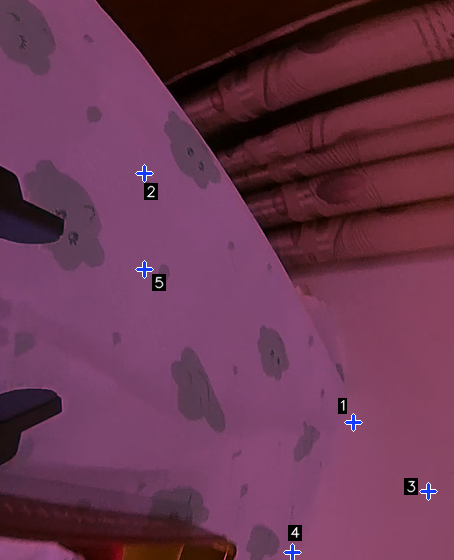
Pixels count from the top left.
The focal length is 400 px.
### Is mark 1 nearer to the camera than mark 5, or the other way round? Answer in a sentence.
It's mark 5.

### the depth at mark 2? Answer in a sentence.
That's 24.8 centimeters.

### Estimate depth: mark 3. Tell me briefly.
37.5 centimeters from the camera.

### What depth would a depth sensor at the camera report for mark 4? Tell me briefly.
39.2 centimeters, roughly.

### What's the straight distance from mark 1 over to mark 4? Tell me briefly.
19.2 centimeters

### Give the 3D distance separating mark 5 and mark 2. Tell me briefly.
Estimated: 6.3 centimeters.

